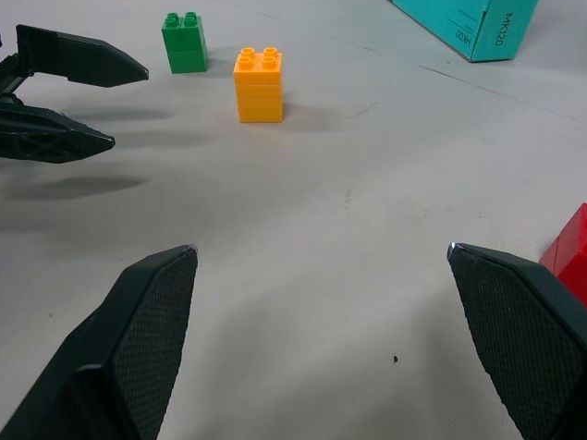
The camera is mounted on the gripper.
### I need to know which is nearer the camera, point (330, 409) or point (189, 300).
point (189, 300)

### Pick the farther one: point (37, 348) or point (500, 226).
point (500, 226)

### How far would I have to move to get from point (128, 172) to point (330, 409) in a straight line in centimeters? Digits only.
16.8

